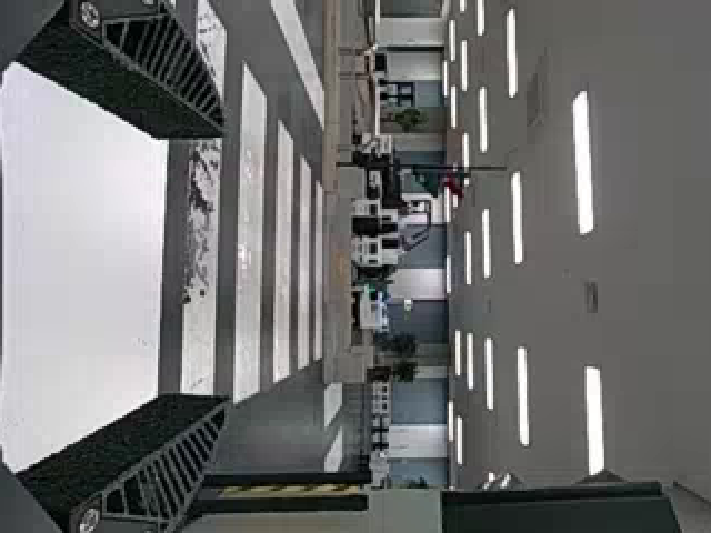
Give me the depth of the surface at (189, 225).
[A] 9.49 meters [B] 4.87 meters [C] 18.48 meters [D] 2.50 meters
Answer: D
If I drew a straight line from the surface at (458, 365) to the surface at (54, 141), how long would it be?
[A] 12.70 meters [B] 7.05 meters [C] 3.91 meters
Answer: A
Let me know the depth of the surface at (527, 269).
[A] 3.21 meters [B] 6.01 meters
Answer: B
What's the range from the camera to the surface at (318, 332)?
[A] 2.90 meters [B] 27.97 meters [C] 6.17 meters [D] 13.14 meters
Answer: C
